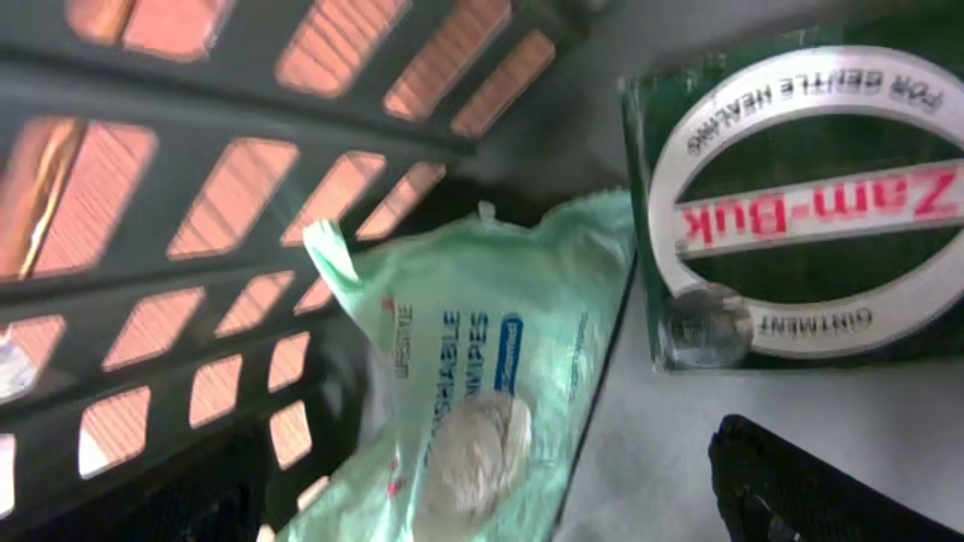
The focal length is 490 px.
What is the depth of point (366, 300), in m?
0.096
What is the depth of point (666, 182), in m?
0.096
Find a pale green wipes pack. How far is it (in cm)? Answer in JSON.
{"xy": [479, 300], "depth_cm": 9.9}
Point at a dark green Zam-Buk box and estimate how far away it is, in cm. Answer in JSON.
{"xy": [794, 136], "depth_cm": 8.7}
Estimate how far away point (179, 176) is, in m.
0.064
